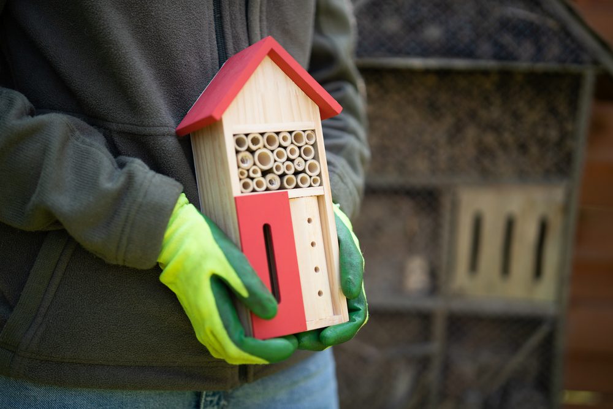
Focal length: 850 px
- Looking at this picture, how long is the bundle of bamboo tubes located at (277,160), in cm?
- 7.9 centimeters.
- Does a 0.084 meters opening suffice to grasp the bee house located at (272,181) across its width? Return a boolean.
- False
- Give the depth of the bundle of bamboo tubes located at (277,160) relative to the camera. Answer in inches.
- 32.2 inches.
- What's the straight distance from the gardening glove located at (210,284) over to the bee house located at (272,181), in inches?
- 4.7 inches.
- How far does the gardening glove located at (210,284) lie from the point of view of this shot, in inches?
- 30.3 inches.
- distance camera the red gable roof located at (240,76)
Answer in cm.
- 79.1 centimeters.
